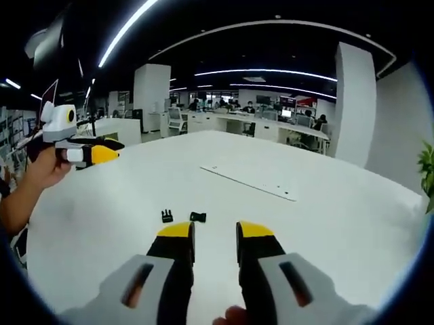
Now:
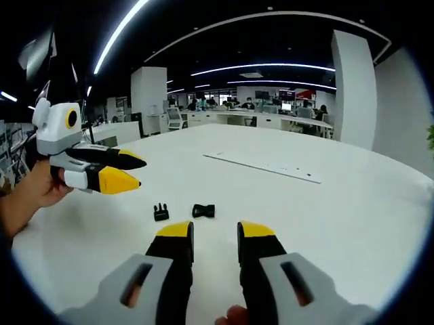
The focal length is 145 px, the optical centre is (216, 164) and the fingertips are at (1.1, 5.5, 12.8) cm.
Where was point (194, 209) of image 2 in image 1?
[191, 216]
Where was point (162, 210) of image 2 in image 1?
[168, 215]
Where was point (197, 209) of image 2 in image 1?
[193, 216]
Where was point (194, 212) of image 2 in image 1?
[191, 218]
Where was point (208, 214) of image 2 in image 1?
[202, 220]
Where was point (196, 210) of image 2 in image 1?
[193, 216]
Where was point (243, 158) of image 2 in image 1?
[234, 173]
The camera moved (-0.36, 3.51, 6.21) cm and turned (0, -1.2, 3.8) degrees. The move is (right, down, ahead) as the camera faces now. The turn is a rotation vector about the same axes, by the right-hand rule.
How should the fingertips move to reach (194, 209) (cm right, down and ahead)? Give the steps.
In image 1: (191, 216)
Lens distortion: small
Without the rotation = (191, 216) rotated by (0, 1.2, -3.8) degrees = (198, 217)
Shift in y = 217 - 209 = 8 px, too small to triangulate
Depth by eye ≈ 17.6 cm
Right of the camera ≈ -2.8 cm
Down from the camera ≈ 5.7 cm
Offset = (right, down, depth) - fingertips = (-2.8, 5.7, 17.6) - (1.1, 5.5, 12.8) = (-3.9, 0.2, 4.8) cm
If I closed now, would that point be between the fingertips? no
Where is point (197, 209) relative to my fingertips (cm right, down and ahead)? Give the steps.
In image 1: (193, 216)
Lens distortion: small
Without the rotation = (193, 216) rotated by (0, 1.2, -3.8) degrees = (200, 217)
Shift in y = 217 - 209 = 8 px, too small to triangulate
Depth by eye ≈ 17.5 cm
Right of the camera ≈ -2.3 cm
Down from the camera ≈ 5.7 cm
Offset = (right, down, depth) - fingertips = (-2.3, 5.7, 17.5) - (1.1, 5.5, 12.8) = (-3.4, 0.2, 4.7) cm
If I closed now, would that point be between the fingertips? no
